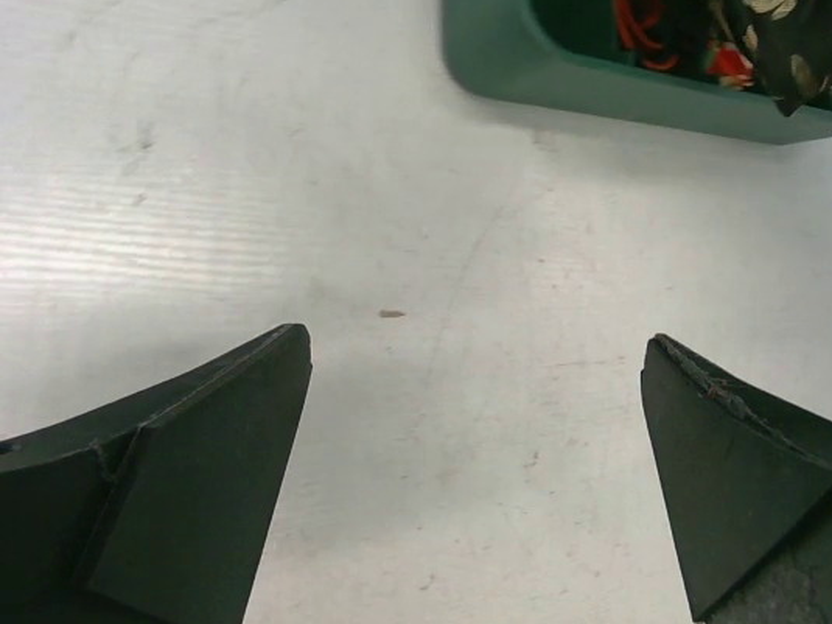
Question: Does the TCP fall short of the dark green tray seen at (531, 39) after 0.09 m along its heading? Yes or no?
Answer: Yes

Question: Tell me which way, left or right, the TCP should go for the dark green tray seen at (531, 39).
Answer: Right

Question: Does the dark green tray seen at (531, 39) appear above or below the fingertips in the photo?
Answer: Above

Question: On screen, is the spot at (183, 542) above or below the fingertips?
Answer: Below

